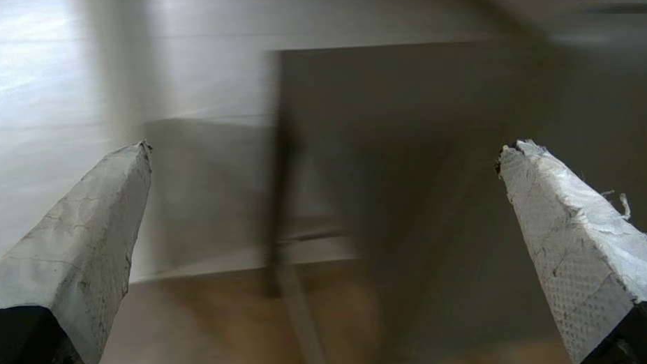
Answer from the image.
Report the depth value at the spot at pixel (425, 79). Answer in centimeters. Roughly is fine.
58cm.
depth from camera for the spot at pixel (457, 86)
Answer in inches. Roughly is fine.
23in.
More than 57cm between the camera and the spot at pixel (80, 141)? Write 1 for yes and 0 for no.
1
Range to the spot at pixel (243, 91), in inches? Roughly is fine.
61in.
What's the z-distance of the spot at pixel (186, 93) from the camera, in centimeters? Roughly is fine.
150cm.
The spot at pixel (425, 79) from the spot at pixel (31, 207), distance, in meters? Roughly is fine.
0.97m.
